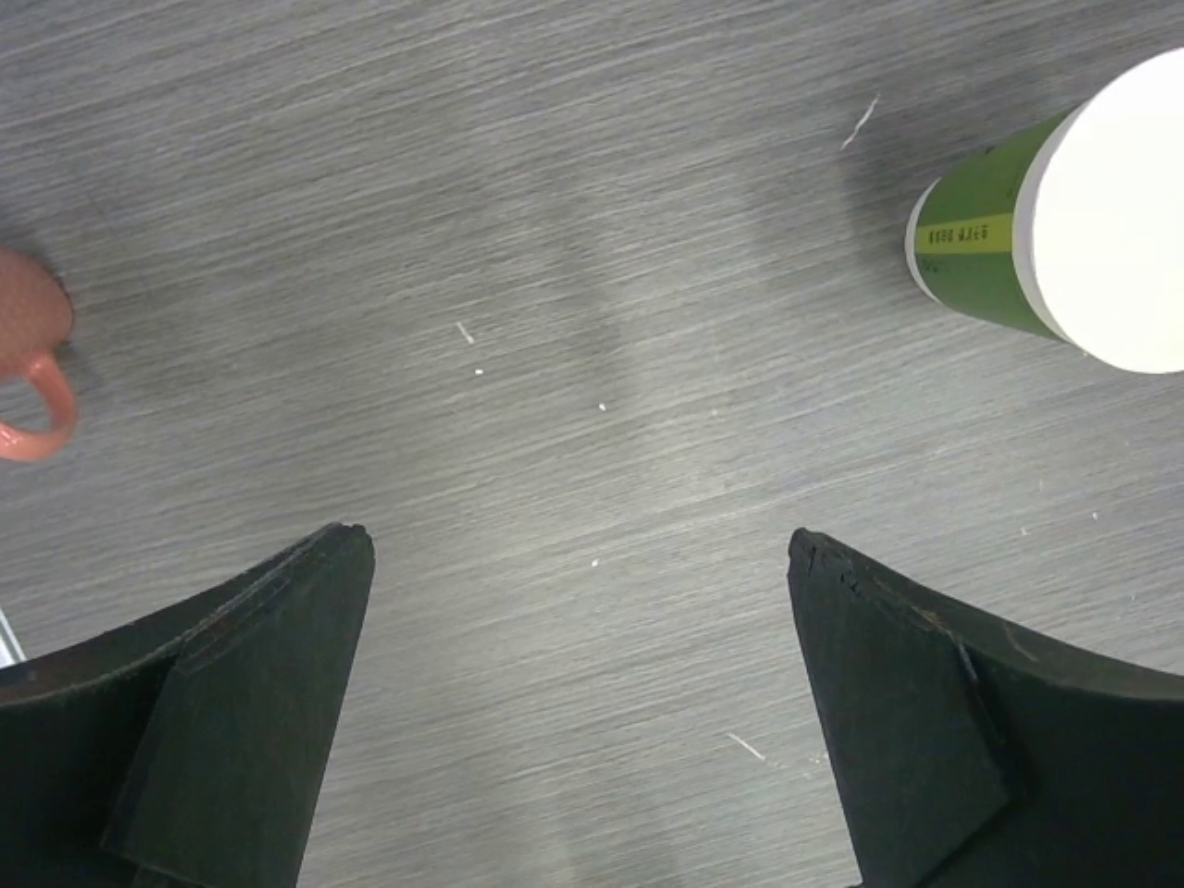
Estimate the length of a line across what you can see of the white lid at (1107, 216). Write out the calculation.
Actual span ≈ 7.5 cm
Edges: (1107, 87), (1107, 361)
Apparent span = 361 - 87 = 274 px
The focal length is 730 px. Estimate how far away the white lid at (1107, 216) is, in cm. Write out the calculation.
Distance = focal length * actual span / apparent span = 730 * 7.5 / 274 = 20.0 cm
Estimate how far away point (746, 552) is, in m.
0.338
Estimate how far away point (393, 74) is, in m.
0.286
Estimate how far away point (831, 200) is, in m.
0.304
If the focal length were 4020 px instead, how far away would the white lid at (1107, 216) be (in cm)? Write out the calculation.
Distance = focal length * actual span / apparent span = 4020 * 7.5 / 274 = 110.0 cm
